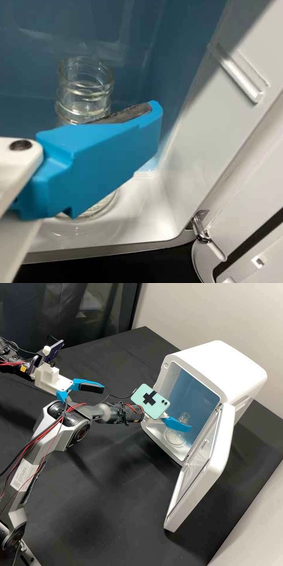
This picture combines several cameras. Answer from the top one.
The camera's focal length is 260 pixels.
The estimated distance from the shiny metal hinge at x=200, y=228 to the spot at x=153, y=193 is 7.0 cm.
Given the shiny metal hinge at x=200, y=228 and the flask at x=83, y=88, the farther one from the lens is the shiny metal hinge.
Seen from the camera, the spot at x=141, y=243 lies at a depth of 24.2 cm.
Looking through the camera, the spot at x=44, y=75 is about 32.7 cm away.
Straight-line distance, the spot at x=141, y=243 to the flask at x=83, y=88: 15.8 cm.
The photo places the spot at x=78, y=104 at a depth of 16.4 cm.
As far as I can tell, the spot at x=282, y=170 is 15.2 cm from the camera.
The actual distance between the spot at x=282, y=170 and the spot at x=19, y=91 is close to 31.3 cm.
